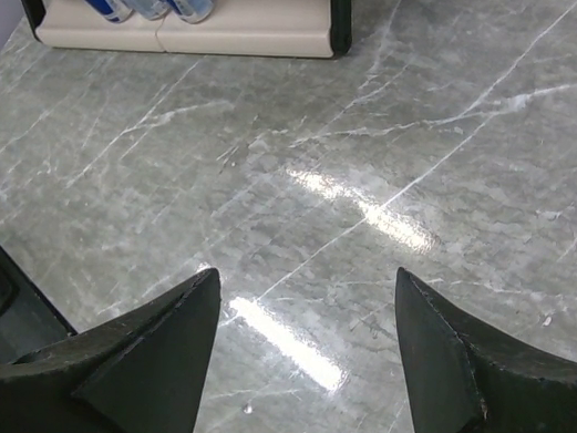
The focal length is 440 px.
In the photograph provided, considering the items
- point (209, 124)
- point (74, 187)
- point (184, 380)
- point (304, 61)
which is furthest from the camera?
point (74, 187)

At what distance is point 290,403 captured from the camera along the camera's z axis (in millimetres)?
380

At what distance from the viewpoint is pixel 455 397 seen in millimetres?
76

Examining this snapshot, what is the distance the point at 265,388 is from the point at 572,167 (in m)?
0.32

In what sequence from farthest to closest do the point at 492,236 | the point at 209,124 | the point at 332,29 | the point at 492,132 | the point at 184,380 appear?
the point at 209,124 → the point at 332,29 → the point at 492,132 → the point at 492,236 → the point at 184,380

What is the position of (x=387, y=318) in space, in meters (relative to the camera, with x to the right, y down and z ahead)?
(0.084, 0.087, 0.364)

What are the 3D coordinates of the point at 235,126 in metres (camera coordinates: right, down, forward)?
(-0.058, -0.099, 0.487)

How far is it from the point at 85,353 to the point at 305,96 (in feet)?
1.35

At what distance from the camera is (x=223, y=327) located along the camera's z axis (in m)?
0.43

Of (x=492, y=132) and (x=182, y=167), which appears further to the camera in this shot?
(x=182, y=167)

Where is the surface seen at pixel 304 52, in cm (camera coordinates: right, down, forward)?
(1.7, -17.2, 45.9)

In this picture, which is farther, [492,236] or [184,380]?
[492,236]

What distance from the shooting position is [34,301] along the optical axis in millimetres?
544

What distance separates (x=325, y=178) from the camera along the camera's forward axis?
424 mm

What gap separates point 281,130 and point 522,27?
246 mm

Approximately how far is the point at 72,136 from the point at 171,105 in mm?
160

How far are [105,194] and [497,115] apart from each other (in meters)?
0.44

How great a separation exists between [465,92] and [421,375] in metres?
0.35

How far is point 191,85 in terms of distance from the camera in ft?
1.75

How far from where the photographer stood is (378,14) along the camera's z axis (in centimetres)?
44.7

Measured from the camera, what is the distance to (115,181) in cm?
54.3

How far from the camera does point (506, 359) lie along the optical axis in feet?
0.23

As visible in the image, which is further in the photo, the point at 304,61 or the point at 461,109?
the point at 304,61
